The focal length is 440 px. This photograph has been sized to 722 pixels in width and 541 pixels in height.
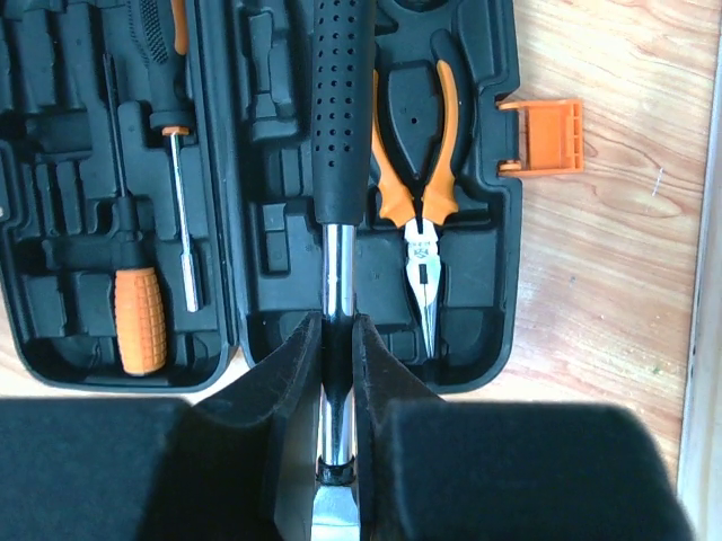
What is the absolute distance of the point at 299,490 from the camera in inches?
3.46

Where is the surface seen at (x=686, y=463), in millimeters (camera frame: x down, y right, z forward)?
(106, 177, 233)

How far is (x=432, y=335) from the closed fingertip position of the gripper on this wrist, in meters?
0.100

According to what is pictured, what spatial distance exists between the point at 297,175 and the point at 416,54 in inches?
3.53

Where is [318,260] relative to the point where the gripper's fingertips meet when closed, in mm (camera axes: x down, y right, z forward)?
(-23, -14, 84)

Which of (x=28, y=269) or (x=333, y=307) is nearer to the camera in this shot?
(x=333, y=307)

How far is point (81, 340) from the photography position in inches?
11.34

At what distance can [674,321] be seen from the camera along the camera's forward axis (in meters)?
0.231

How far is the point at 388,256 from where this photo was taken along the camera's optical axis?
0.227m

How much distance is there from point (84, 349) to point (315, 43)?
0.264m

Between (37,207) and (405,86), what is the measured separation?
229mm

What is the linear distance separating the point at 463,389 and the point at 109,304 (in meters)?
0.210

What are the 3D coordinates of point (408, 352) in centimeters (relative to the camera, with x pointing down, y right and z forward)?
(4.8, 2.9, 25.0)

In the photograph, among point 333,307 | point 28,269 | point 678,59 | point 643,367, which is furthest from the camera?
point 28,269

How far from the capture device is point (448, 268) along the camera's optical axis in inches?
8.75

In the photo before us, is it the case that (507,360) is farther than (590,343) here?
No

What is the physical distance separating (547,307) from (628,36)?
143 millimetres

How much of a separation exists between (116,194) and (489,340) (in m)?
0.225

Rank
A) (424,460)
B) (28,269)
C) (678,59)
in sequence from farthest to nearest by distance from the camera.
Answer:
(28,269) > (678,59) > (424,460)

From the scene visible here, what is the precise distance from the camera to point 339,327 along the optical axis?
0.133m

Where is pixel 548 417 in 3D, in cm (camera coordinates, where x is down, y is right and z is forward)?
(1.1, 1.5, 3.3)

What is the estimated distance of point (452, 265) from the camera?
0.725 ft

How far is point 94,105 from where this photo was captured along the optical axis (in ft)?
0.809

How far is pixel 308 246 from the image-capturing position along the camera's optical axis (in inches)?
9.19

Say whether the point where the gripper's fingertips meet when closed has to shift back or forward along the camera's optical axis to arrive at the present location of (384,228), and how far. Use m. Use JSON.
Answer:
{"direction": "forward", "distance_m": 0.090}

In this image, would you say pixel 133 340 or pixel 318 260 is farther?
pixel 133 340

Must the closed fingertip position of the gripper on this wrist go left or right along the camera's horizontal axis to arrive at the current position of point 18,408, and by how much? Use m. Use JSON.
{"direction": "left", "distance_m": 0.020}
